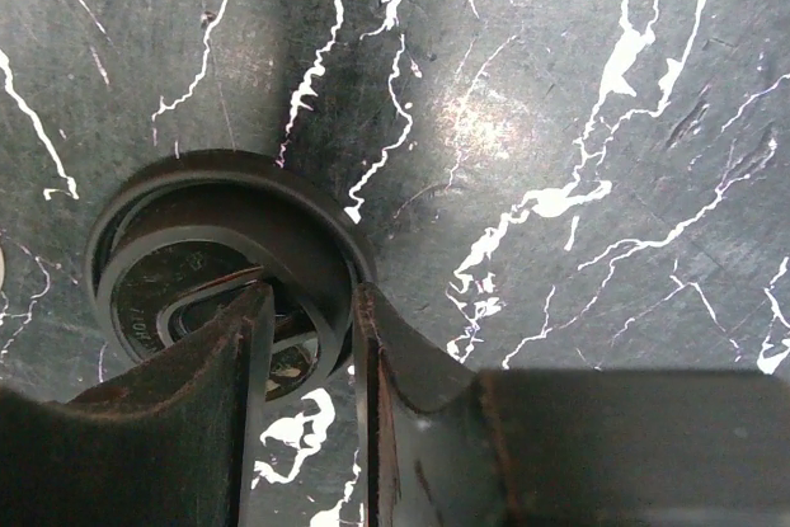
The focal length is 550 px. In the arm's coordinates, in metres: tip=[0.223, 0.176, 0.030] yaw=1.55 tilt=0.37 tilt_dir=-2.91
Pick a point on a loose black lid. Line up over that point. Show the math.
Loose black lid: pixel (224, 260)
Going straight down, the gripper lands at: (308, 293)
Offset right in the picture ~ -0.023 m
Offset up in the picture ~ 0.009 m
Picture right, in the arm's axes = (cos(yaw), sin(yaw)) = (cos(1.55), sin(1.55)) = (0.021, 1.000)
Picture up, in the arm's axes = (-sin(yaw), cos(yaw)) = (-1.000, 0.021)
Move = offset right * picture right + offset up * picture up = -0.023 * (0.021, 1.000) + 0.009 * (-1.000, 0.021) = (-0.009, -0.023) m
Target = tip + move = (0.223, 0.176) + (-0.009, -0.023) = (0.214, 0.153) m
Distance to move = sqrt((-0.009)**2 + (-0.023)**2) = 0.025 m
Already lined up (within 0.02 m)? 0.025 >= 0.02, so no
